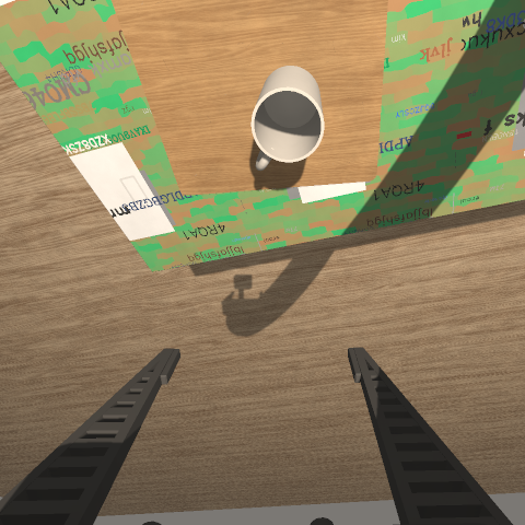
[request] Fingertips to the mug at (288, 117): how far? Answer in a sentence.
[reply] The gap is 34.9 cm.
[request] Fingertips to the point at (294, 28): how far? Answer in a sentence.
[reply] The gap is 36.3 cm.
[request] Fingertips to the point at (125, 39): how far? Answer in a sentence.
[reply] The gap is 40.5 cm.
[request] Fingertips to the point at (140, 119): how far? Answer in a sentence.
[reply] The gap is 40.3 cm.
